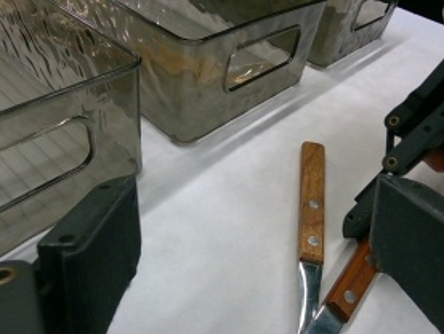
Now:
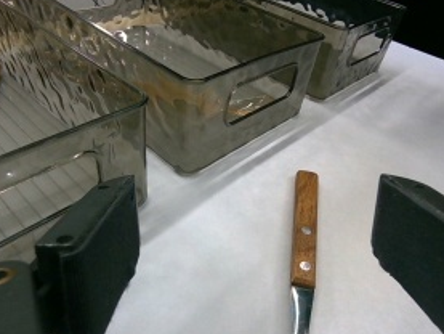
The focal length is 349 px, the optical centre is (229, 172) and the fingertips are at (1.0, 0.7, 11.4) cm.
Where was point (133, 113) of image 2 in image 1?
[126, 75]
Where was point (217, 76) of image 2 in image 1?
[216, 37]
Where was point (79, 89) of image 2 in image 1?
[66, 51]
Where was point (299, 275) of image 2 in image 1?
[308, 250]
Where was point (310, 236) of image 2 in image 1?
[318, 210]
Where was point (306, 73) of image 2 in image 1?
[309, 37]
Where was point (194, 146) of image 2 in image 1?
[191, 115]
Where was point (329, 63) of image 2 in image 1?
[332, 28]
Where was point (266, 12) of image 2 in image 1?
out of view
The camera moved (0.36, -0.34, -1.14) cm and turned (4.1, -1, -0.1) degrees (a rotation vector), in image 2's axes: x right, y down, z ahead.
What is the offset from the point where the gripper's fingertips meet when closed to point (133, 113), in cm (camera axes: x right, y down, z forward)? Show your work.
In image 1: (126, 75)
Lens distortion: small
Without the rotation = (126, 75) rotated by (-4.1, 1, 0.1) degrees = (134, 102)
Parallax in y = 102 - 113 = -11 px
Pixels from centre = 102 - 172 = -70 px
Depth = (focal length · move down - pixels from centre · move ahead) / parallax = (349 · (-0.34) - (-70) · (-1.14)) / (-11) = (-118.66 - 79.8) / (-11) = -198.46 / (-11) = 18.0 cm
Right of the camera = (x - centre x) · depth / focal length = (133 - 229) · 18.0 / 349 = -5.0 cm
Down from the camera = (y - centre y) · depth / focal length = (113 - 172) · 18.0 / 349 = -3.0 cm
Offset = (right, down, depth) - fingertips = (-5.0, -3.0, 18.0) - (1.0, 0.7, 11.4) = (-6.0, -3.7, 6.6) cm
Between the fingers? no
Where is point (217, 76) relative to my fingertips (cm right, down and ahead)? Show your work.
In image 1: (216, 37)
Lens distortion: small
Without the rotation = (216, 37) rotated by (-4.1, 1, 0.1) degrees = (223, 65)
Parallax in y = 65 - 76 = -11 px
Pixels from centre = 65 - 172 = -107 px
Depth = (focal length · move down - pixels from centre · move ahead) / parallax = (349 · (-0.34) - (-107) · (-1.14)) / (-11) = (-118.66 - 121.98) / (-11) = -240.64 / (-11) = 21.9 cm
Right of the camera = (x - centre x) · depth / focal length = (217 - 229) · 21.9 / 349 = -0.8 cm
Down from the camera = (y - centre y) · depth / focal length = (76 - 172) · 21.9 / 349 = -6.0 cm
Offset = (right, down, depth) - fingertips = (-0.8, -6.0, 21.9) - (1.0, 0.7, 11.4) = (-1.8, -6.7, 10.5) cm
Between the fingers? no
